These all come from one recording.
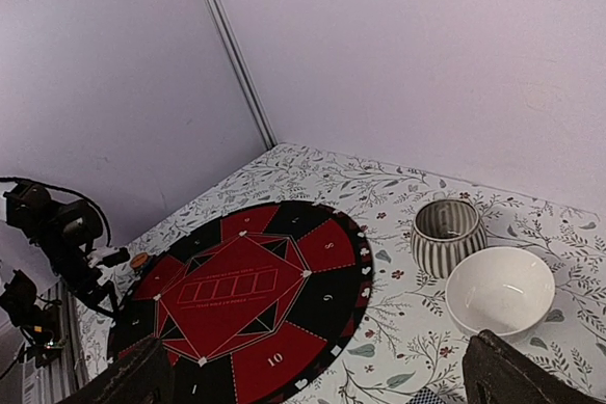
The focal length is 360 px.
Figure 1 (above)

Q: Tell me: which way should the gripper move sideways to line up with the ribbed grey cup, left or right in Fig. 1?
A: right
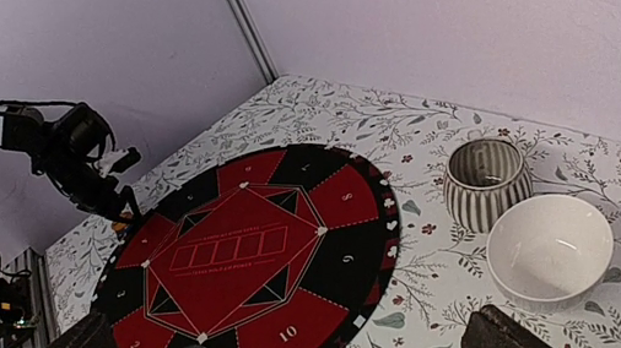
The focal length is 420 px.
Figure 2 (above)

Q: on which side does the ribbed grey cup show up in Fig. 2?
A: right
